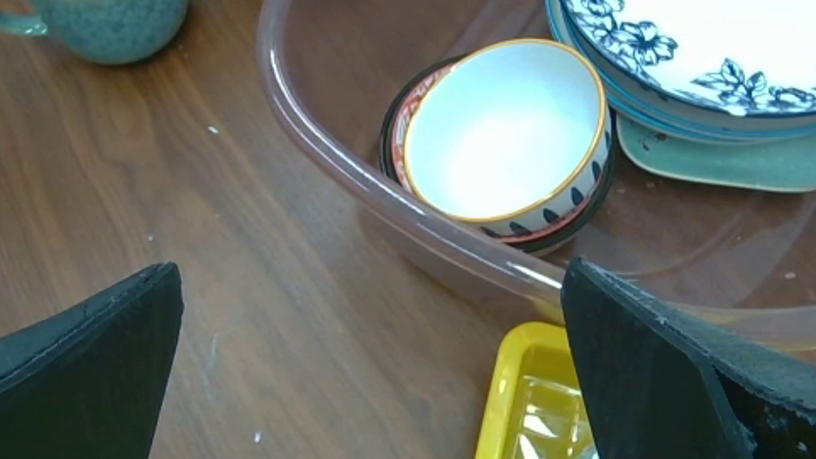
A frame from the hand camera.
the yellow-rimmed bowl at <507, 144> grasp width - 0.11 m
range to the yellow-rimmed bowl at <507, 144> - 0.38 m
